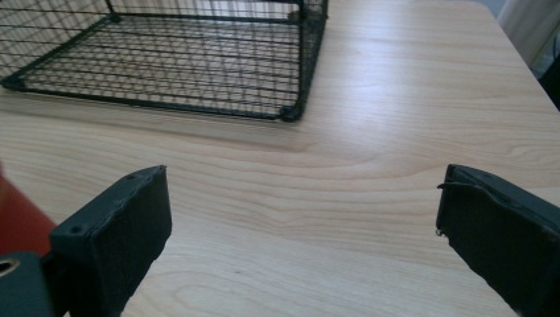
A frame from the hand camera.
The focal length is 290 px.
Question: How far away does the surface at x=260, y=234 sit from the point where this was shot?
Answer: 18.5 centimeters.

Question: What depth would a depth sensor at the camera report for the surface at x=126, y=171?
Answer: 23.0 centimeters.

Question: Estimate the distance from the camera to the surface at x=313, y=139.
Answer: 24.4 centimeters.

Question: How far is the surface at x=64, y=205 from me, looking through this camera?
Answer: 20.9 centimeters.

